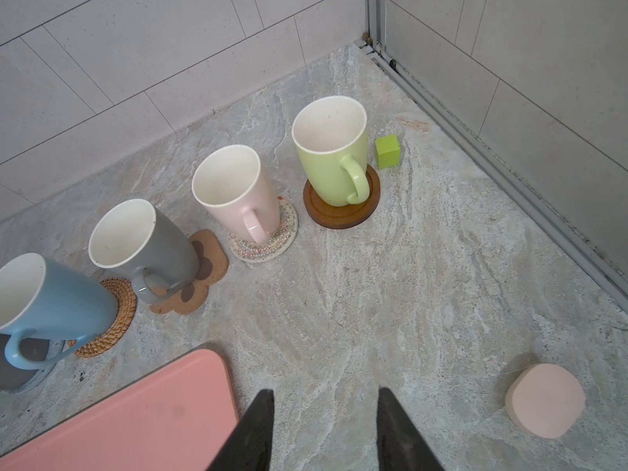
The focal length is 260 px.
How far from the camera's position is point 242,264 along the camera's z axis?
1.204 feet

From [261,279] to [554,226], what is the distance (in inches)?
15.52

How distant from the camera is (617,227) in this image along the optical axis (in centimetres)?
29.0

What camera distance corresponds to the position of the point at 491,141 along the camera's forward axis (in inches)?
16.01

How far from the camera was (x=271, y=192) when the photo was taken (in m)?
0.31

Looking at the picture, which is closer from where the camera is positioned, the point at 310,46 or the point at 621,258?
the point at 621,258

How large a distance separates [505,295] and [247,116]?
48.7cm

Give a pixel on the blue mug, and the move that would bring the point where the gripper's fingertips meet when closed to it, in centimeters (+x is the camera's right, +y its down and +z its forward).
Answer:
(50, 301), offset (-28.8, 1.1, 19.8)

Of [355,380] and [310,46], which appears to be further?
[310,46]

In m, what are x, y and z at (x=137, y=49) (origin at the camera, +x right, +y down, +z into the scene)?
(-0.297, -0.292, 0.473)

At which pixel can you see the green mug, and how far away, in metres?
(333, 154), 0.275 metres

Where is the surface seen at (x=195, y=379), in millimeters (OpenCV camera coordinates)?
(-138, 158, 305)

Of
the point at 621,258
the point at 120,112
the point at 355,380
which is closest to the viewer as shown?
the point at 355,380

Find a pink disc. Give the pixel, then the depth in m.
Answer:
[545, 402], 0.208 m

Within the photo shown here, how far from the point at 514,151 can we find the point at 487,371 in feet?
0.96

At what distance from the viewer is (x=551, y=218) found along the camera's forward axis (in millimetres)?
346

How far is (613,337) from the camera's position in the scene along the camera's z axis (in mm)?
238

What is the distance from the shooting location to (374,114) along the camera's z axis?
439 millimetres

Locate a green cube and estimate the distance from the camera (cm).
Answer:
[386,151], 36.3 cm

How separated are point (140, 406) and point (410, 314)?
329 mm

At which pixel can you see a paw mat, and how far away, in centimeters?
(210,261), 37.5 centimeters

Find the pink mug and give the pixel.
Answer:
(236,196)

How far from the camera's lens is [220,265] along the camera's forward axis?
36.7cm
